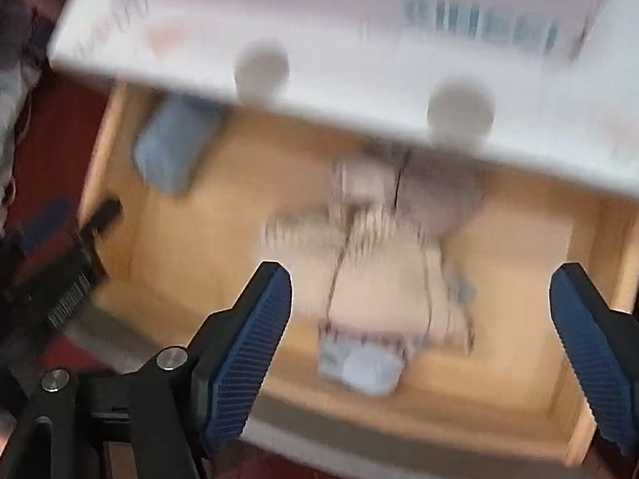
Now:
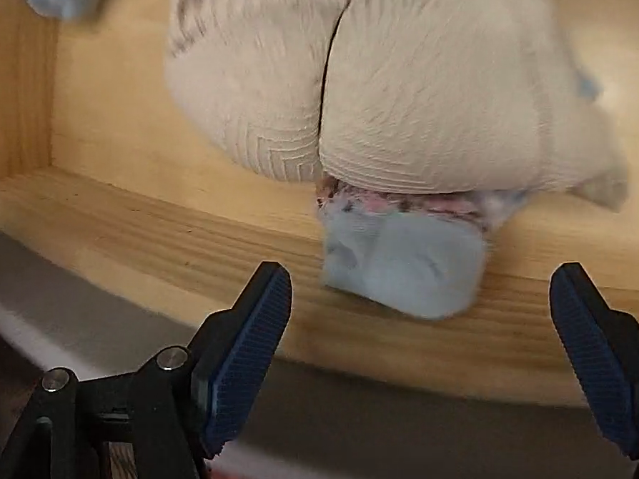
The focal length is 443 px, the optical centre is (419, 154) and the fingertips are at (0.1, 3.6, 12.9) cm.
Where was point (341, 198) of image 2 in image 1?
[334, 332]
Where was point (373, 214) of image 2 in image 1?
[348, 342]
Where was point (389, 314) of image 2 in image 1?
[351, 391]
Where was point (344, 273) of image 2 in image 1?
[330, 368]
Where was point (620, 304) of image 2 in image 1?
[473, 407]
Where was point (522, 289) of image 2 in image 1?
[423, 393]
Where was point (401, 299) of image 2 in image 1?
[357, 384]
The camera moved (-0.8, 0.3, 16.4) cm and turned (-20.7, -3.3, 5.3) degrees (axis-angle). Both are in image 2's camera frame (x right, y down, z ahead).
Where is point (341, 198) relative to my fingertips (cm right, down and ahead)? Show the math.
Same point in image 1: (334, 332)
Lens distortion: too large to triangulate
Depth ~ 14.5 cm
Right of the camera = (x - centre x) * depth / focal length = (341 - 419) * 14.5 / 443 = -2.6 cm
Down from the camera = (y - centre y) * depth / focal length = (198 - 154) * 14.5 / 443 = 1.4 cm
Offset = (right, down, depth) - fingertips = (-2.6, 1.4, 14.5) - (0.1, 3.6, 12.9) = (-2.7, -2.2, 1.6) cm
If I closed now, would that point be between the fingertips? no
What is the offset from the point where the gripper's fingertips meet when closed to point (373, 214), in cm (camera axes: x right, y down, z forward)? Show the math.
Same point in image 1: (348, 342)
Lens distortion: too large to triangulate
Depth ~ 14.3 cm
Right of the camera = (x - centre x) * depth / focal length = (373 - 419) * 14.3 / 443 = -1.5 cm
Down from the camera = (y - centre y) * depth / focal length = (214 - 154) * 14.3 / 443 = 1.9 cm
Offset = (right, down, depth) - fingertips = (-1.5, 1.9, 14.3) - (0.1, 3.6, 12.9) = (-1.6, -1.7, 1.4) cm
If I closed now, would that point be between the fingertips? no
